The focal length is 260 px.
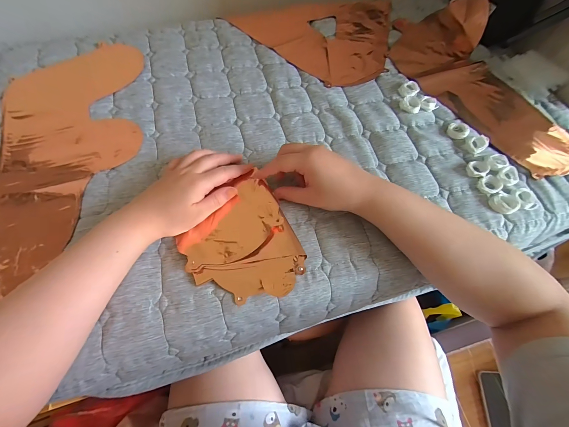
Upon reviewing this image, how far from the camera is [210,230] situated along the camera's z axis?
33.2 centimetres

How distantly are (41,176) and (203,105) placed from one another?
255 millimetres

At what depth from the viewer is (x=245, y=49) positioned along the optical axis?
48.8cm

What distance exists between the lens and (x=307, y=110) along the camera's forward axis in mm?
431

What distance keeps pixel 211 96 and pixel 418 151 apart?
0.353 meters

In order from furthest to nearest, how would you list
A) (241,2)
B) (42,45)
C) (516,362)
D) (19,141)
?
(241,2), (42,45), (19,141), (516,362)

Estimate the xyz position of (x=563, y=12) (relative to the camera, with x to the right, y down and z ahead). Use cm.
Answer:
(43.2, -31.1, 39.6)

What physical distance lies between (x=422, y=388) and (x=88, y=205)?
623 mm

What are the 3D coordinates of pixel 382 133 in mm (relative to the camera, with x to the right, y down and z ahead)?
(154, -126, 405)

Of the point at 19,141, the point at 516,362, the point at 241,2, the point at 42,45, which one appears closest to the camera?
the point at 516,362

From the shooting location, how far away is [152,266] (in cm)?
31.4

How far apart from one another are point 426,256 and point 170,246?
0.313 m

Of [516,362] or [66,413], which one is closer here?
[516,362]

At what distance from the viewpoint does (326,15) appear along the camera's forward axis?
0.537m

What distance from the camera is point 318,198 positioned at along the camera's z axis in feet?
1.040

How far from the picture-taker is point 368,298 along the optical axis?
13.51 inches

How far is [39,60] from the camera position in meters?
0.463

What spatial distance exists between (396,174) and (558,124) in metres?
0.301

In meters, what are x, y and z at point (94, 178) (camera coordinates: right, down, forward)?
(-0.268, -0.049, 0.361)

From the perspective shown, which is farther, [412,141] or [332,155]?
[412,141]

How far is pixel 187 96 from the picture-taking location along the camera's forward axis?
43.7 centimetres

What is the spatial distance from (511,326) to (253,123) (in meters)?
0.429

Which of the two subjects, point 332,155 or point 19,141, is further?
point 19,141
